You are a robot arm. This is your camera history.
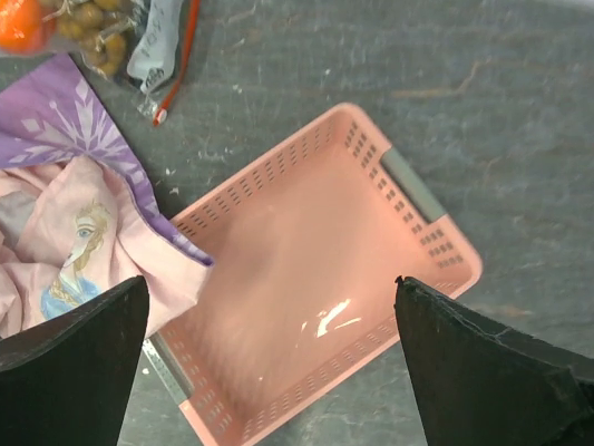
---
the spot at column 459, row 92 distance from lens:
515 mm
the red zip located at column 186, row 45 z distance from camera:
527 mm
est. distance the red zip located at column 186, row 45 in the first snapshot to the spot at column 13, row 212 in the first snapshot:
281 mm
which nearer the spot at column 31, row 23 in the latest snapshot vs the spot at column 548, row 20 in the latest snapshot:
the spot at column 31, row 23 in the latest snapshot
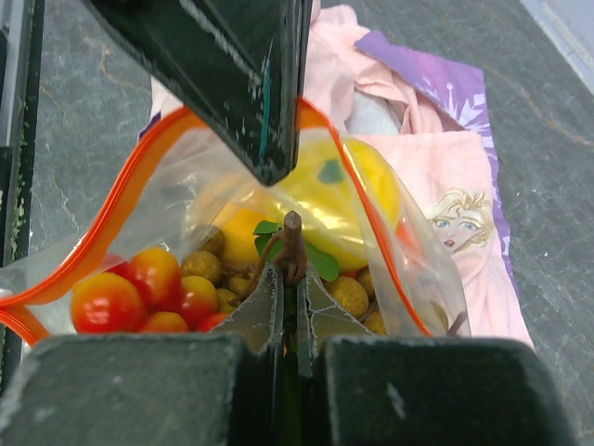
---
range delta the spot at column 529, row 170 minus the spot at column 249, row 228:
230 mm
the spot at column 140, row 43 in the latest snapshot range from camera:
108 mm
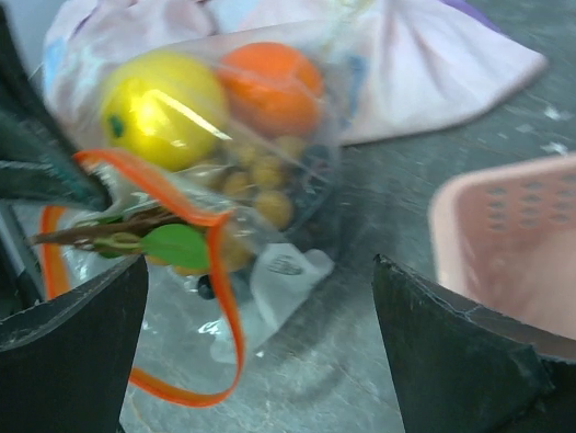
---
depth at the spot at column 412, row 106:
294 mm
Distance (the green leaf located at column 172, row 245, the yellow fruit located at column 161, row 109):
80 mm
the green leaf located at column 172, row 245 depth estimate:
221 mm
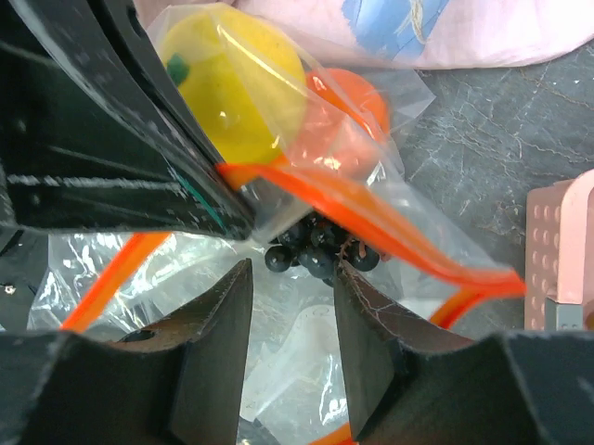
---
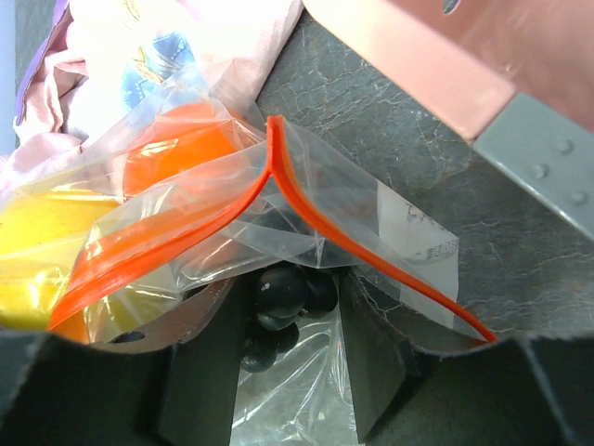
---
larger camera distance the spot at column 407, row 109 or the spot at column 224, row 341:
the spot at column 407, row 109
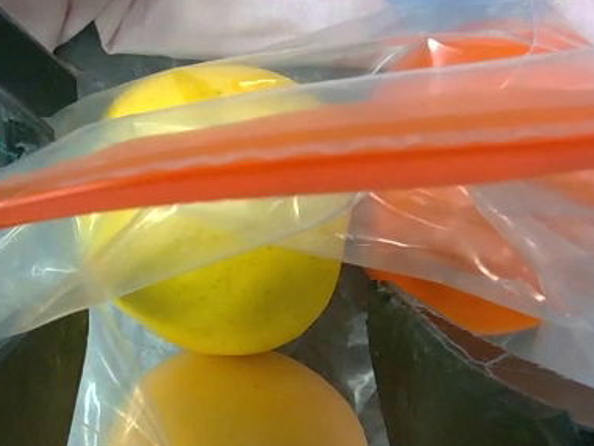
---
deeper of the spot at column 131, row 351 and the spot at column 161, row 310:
the spot at column 131, row 351
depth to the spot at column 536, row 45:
188 mm
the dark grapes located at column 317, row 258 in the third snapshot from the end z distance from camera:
213 mm
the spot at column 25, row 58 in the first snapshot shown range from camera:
528 mm
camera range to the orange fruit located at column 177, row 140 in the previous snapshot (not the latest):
171 mm
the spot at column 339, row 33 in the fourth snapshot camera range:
257 mm
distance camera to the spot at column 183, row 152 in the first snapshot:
505 mm
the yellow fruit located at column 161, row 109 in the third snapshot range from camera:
242 mm
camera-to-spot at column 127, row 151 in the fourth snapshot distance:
112 mm
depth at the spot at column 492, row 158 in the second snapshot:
415 mm
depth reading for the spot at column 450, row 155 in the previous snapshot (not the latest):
142 mm
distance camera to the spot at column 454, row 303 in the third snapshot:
101 mm
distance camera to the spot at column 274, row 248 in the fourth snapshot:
230 mm
